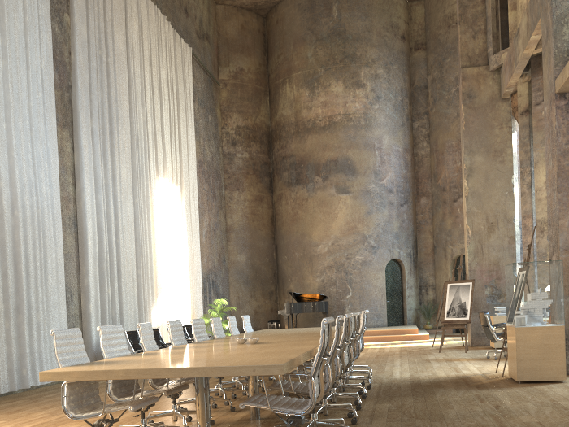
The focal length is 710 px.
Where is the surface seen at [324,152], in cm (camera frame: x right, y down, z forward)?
(133, -197, 2440)

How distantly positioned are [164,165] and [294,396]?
10544 mm

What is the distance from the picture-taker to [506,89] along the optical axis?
1651 cm

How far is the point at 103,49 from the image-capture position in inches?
585

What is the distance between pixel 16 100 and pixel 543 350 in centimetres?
845

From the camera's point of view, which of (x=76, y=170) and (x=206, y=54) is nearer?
(x=76, y=170)

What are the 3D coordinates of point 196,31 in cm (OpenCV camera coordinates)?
(-270, -546, 2297)

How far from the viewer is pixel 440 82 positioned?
82.5 ft

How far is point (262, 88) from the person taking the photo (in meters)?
26.6

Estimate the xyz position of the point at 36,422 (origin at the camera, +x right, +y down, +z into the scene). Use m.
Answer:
(-2.66, 2.21, 7.34)

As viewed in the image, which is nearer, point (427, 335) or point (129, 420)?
point (129, 420)

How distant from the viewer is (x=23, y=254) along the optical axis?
10.9 m

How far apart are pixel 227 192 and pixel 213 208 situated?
6.14ft

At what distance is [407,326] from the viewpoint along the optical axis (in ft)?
76.3

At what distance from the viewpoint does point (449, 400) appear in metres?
7.71

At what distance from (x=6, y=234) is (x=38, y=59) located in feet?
10.7

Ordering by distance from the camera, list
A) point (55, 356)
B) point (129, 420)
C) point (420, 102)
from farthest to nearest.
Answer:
point (420, 102) → point (129, 420) → point (55, 356)

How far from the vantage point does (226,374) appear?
14.0 feet

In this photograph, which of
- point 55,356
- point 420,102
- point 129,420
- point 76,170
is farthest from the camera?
point 420,102

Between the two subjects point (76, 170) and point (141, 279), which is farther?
point (141, 279)

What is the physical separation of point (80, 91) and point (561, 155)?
27.7ft

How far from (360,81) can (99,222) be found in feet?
43.1

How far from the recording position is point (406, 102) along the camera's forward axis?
84.0 ft
